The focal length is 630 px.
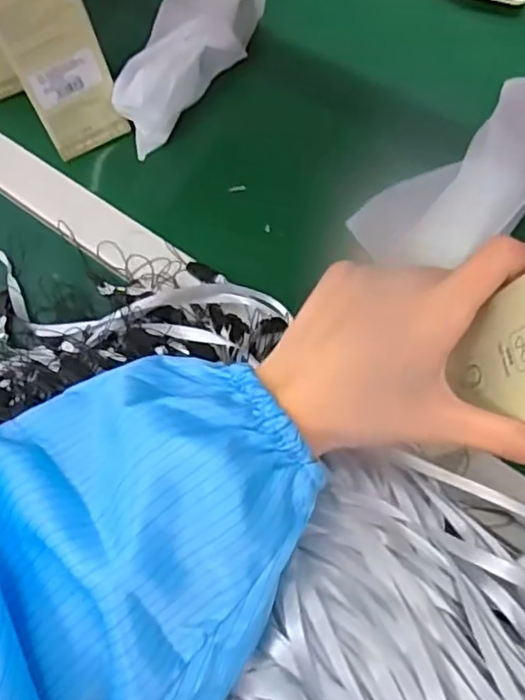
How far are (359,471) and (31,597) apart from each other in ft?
0.602

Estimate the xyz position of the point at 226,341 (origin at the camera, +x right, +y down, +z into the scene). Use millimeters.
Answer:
(-24, -6, 406)

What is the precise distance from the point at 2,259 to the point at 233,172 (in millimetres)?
224

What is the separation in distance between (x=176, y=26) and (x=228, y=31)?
4.3 centimetres

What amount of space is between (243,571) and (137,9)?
0.587 metres

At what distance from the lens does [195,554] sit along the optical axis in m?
0.250

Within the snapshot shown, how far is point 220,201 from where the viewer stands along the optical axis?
1.876 ft

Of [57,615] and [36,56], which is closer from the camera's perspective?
[57,615]

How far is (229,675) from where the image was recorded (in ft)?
0.867

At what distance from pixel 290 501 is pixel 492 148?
29.6cm

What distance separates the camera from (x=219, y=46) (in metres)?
0.504

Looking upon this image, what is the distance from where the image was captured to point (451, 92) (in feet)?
1.912

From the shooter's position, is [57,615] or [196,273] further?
[196,273]

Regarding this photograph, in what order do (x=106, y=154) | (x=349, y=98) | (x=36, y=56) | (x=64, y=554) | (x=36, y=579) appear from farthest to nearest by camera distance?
(x=349, y=98)
(x=106, y=154)
(x=36, y=56)
(x=36, y=579)
(x=64, y=554)

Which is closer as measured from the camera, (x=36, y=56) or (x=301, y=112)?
(x=36, y=56)

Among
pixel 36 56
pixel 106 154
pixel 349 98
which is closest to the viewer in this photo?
pixel 36 56

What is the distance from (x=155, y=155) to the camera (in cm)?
53.2

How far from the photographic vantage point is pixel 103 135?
0.507 m

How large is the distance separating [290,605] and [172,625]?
0.200 ft

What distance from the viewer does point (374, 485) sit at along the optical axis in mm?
358

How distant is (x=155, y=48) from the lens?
484mm

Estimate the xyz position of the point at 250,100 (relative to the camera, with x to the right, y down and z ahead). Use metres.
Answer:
(-0.012, -0.228, 0.560)

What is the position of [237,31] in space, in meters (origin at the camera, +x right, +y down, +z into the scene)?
(-0.022, -0.271, 0.518)
